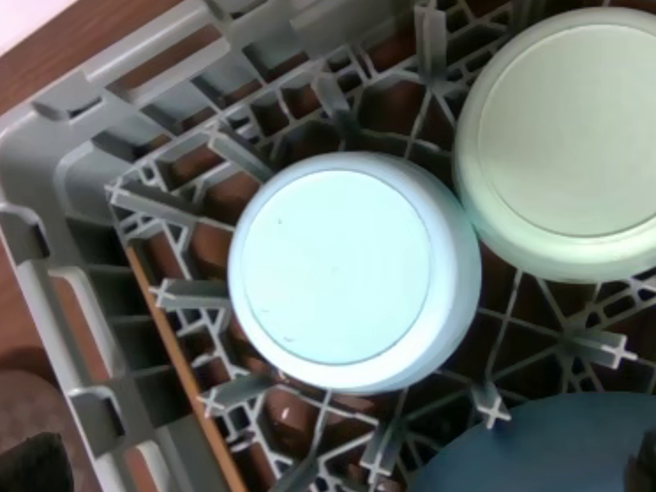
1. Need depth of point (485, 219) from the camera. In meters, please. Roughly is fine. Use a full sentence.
Relative to the camera, point (485, 219) sits at a depth of 0.23 m.
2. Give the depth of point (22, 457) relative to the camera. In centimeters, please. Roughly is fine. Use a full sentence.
In this image, the depth of point (22, 457) is roughly 8 cm.
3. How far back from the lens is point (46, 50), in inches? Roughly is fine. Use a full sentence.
The distance from the camera to point (46, 50) is 15 in.
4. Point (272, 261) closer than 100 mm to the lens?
no
